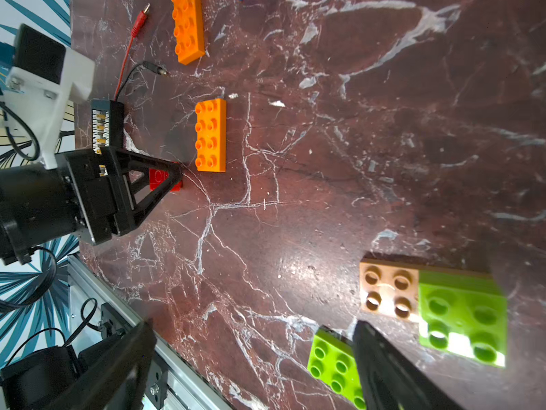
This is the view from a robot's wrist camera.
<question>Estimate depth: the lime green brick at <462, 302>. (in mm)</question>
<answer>109 mm</answer>
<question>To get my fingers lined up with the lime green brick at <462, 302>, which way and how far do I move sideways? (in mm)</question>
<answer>right by 100 mm</answer>
